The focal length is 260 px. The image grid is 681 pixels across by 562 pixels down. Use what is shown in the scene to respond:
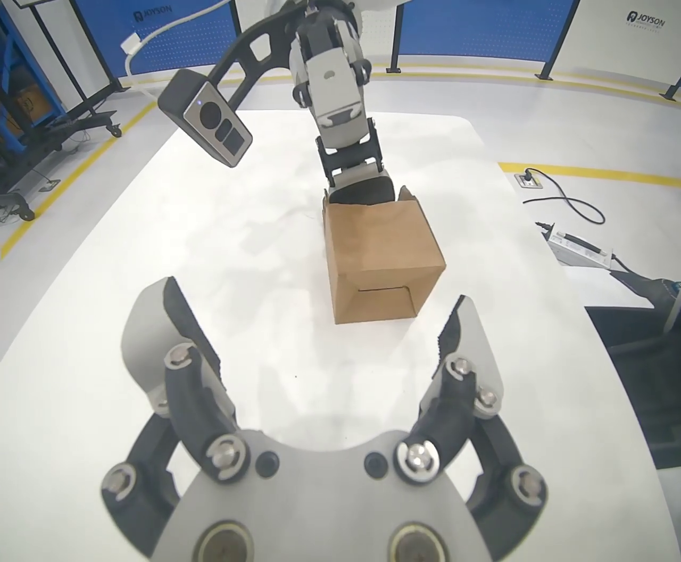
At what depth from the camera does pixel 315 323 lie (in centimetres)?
24.7

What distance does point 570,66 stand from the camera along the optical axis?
2.194 m

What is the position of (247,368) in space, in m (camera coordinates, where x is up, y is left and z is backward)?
(-0.072, 0.068, -0.222)

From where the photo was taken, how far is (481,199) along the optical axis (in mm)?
359

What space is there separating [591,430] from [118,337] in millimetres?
424

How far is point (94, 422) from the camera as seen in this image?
0.195 metres

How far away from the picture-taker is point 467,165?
1.345ft

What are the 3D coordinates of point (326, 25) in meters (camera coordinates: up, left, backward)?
(0.165, -0.001, -0.151)

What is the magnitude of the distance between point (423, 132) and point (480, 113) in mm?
1949

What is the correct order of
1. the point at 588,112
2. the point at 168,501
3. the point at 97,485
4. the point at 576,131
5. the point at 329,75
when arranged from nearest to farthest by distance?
1. the point at 168,501
2. the point at 329,75
3. the point at 97,485
4. the point at 576,131
5. the point at 588,112

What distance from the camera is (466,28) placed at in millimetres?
2107

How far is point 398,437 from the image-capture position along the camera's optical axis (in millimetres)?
62

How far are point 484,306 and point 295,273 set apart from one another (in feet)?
0.659

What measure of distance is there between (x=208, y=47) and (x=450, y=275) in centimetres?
332.5

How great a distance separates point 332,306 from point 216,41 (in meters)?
3.271

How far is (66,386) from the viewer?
0.211 meters

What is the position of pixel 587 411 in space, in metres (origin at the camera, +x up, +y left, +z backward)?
(-0.104, -0.217, -0.193)

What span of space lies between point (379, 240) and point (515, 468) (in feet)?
0.515

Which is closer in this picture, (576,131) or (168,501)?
(168,501)

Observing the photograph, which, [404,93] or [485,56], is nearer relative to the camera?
[404,93]

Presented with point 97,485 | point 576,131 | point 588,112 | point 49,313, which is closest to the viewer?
point 97,485

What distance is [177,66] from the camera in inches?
96.93

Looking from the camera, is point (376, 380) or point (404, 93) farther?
point (404, 93)
